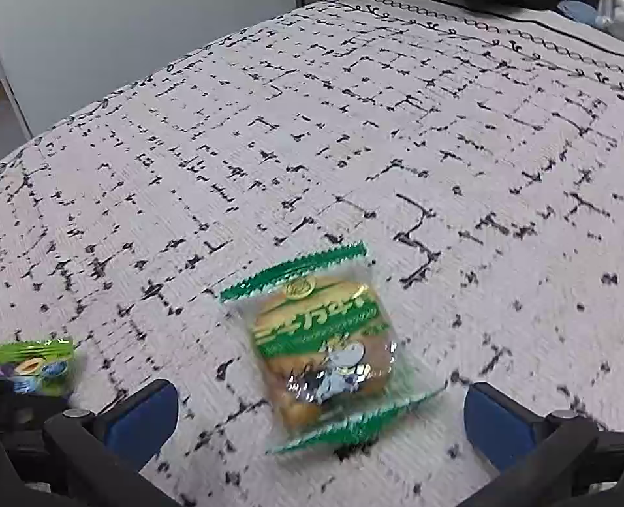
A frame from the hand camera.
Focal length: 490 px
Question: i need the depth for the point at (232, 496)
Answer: Relative to the camera, the point at (232, 496) sits at a depth of 14.1 centimetres.

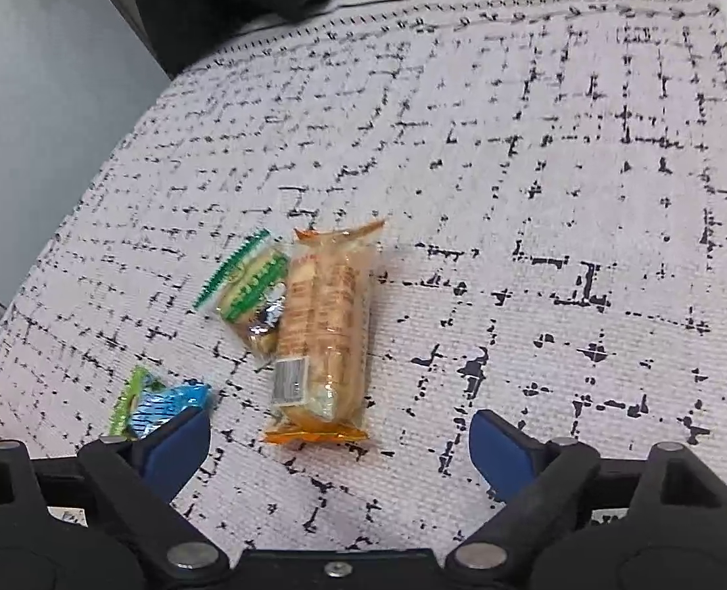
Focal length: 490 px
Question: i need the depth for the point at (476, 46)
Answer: Relative to the camera, the point at (476, 46) sits at a depth of 31.7 centimetres.

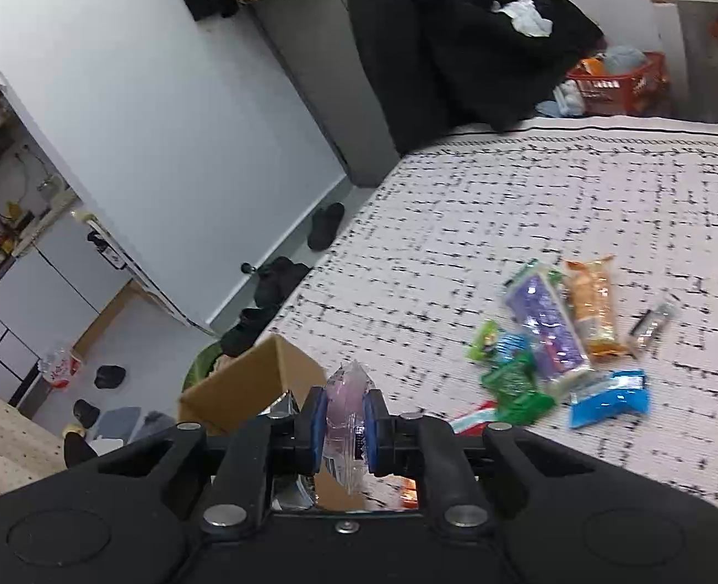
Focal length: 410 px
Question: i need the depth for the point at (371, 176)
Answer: Relative to the camera, the point at (371, 176) sits at a depth of 172.4 centimetres.

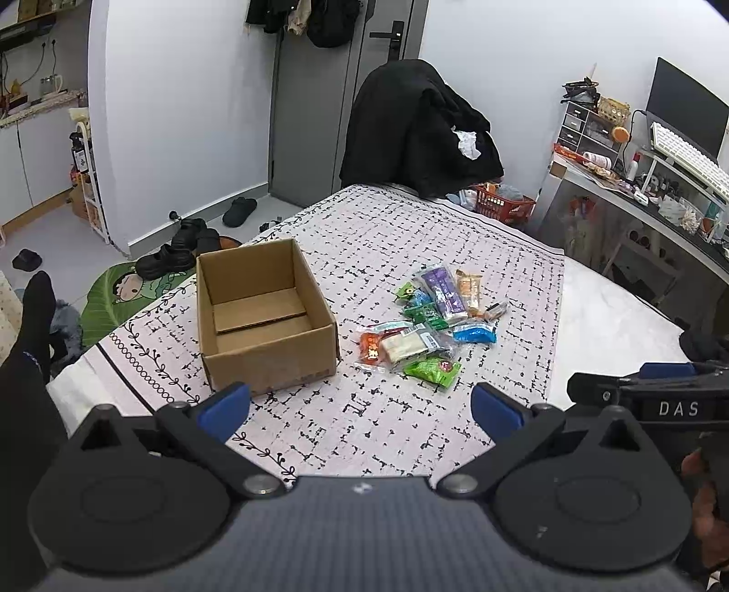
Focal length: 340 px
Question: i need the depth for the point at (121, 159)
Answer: Relative to the camera, the point at (121, 159) sits at a depth of 100.9 centimetres.

